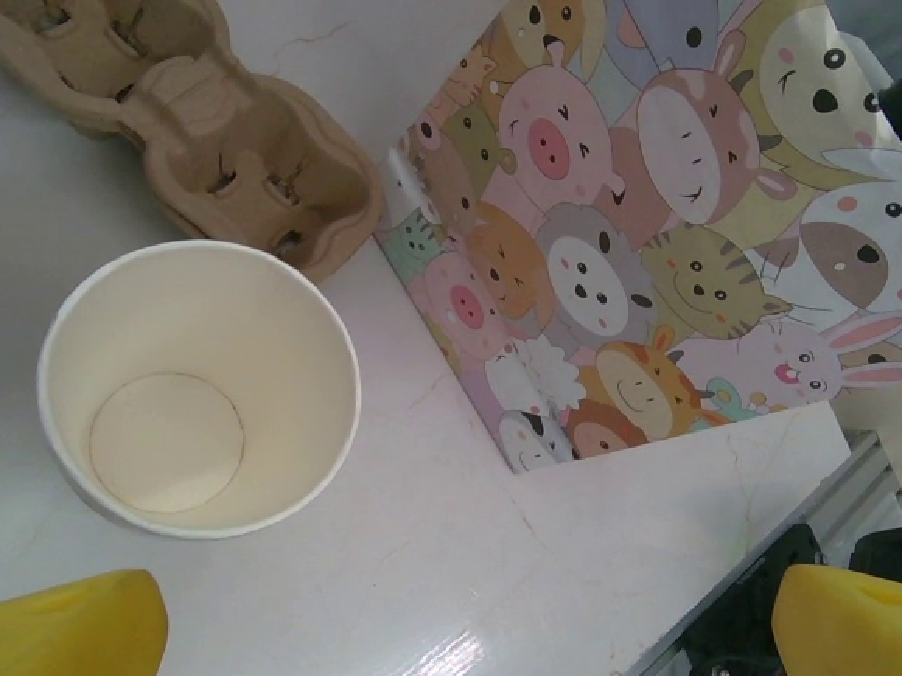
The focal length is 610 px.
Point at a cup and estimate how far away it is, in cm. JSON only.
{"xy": [199, 376], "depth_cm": 27.1}
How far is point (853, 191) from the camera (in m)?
0.18
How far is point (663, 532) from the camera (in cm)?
45.8
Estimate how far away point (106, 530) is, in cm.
27.2
